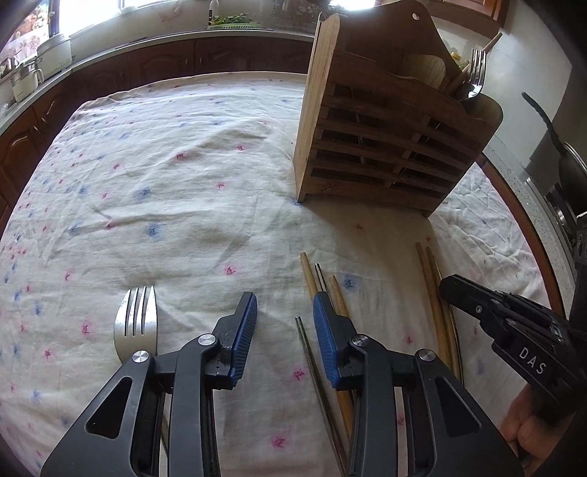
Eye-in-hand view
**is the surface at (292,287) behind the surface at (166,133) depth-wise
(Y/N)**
N

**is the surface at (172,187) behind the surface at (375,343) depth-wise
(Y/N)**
Y

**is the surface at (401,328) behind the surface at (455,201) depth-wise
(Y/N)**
N

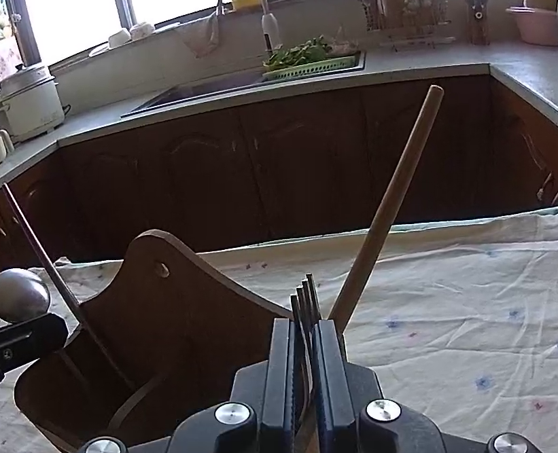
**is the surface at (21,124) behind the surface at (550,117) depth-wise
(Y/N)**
Y

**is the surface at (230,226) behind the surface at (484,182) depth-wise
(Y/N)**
Y

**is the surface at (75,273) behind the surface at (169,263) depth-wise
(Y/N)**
Y

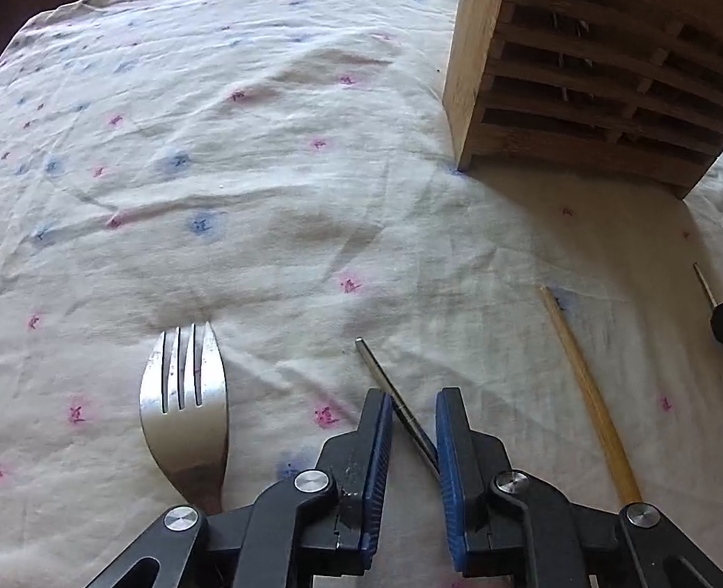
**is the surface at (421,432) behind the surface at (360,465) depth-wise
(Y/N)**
Y

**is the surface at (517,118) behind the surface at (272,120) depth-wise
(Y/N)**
N

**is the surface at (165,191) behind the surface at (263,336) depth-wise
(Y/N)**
Y

